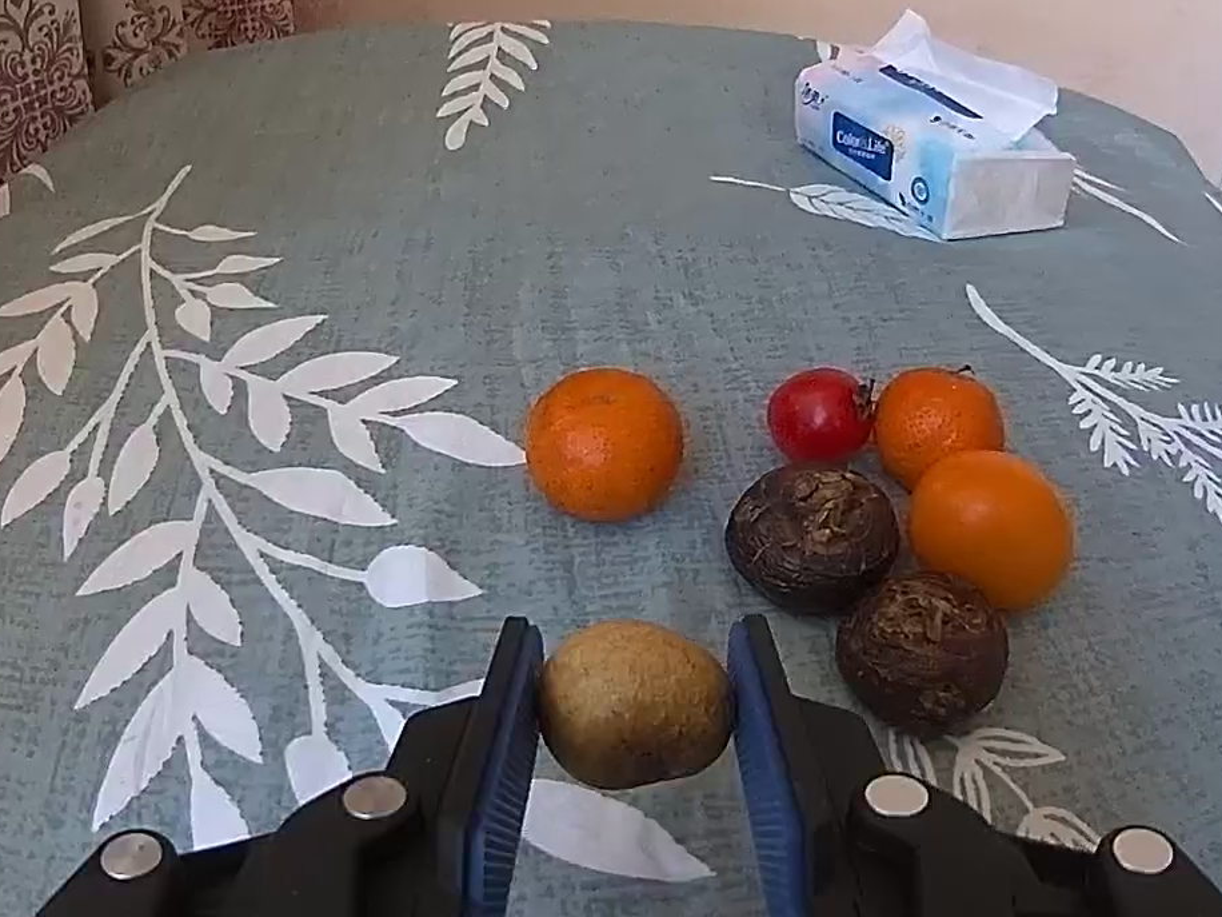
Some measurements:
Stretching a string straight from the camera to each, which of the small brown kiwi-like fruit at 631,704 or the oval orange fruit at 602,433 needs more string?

the oval orange fruit

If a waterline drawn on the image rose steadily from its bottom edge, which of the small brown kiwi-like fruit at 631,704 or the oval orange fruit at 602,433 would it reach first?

the small brown kiwi-like fruit

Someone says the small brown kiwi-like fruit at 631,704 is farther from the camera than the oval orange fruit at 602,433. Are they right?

no

